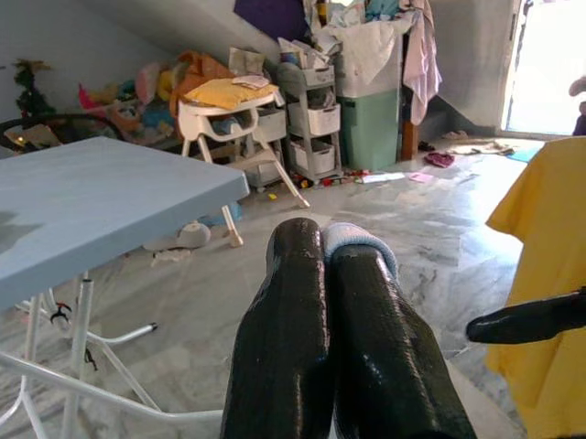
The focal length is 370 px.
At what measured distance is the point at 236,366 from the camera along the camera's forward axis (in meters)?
0.061

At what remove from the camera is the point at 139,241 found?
0.585 metres

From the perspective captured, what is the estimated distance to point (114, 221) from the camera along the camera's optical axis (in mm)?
581

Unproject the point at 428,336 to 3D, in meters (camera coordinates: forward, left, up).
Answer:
(0.063, -0.022, -0.019)

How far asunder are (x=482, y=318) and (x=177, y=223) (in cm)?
50.0

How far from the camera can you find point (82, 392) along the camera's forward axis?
788mm

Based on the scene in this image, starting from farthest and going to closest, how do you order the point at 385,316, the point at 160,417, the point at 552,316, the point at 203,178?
1. the point at 160,417
2. the point at 203,178
3. the point at 552,316
4. the point at 385,316

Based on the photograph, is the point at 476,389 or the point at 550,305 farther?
the point at 476,389

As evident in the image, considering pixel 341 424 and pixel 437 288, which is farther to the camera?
pixel 437 288

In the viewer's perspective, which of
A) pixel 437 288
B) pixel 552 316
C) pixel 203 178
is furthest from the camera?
pixel 437 288

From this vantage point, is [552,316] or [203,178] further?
[203,178]

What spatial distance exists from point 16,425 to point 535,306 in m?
1.447

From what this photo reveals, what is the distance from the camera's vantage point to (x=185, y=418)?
3.215ft

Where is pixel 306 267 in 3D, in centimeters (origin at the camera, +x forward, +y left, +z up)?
(7.4, -0.2, -0.9)

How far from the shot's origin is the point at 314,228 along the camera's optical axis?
0.089 metres

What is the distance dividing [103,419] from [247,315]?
132.3 centimetres

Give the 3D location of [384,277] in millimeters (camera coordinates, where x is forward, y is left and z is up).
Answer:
(73, -17, -11)

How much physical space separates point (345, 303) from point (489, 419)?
1177 millimetres

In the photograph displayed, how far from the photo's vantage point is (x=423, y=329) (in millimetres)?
64

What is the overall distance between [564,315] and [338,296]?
237mm

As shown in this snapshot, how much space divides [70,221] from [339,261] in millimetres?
641

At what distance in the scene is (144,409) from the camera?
35.31 inches

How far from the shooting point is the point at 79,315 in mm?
789
